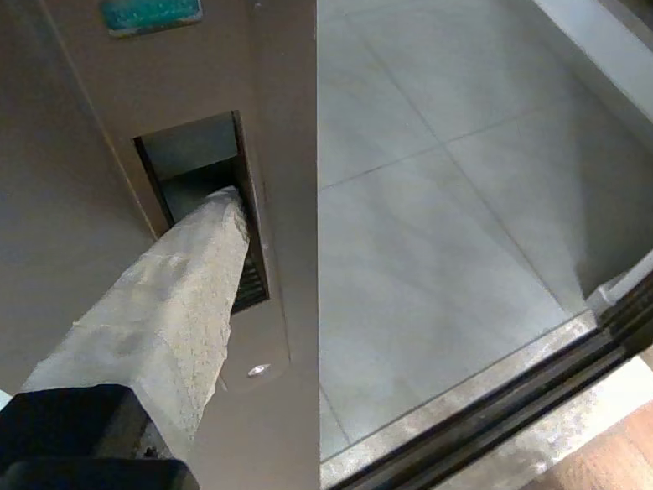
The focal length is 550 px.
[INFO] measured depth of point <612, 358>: 114.2 centimeters
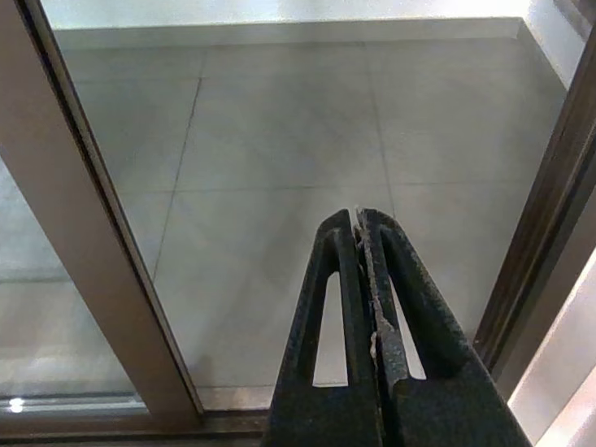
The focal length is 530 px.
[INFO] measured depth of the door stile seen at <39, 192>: 54.9 centimeters
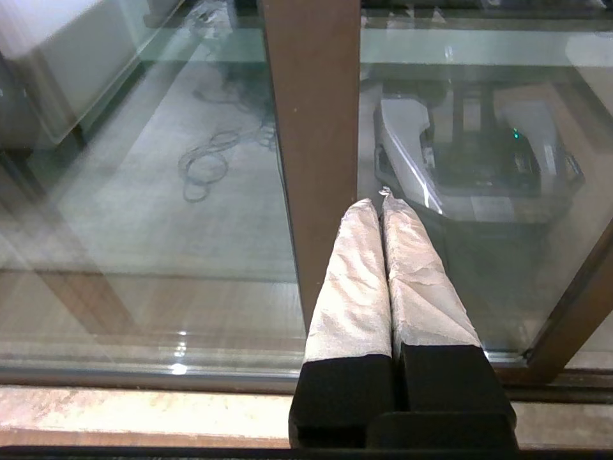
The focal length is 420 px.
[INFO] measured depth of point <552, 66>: 42.4 centimeters
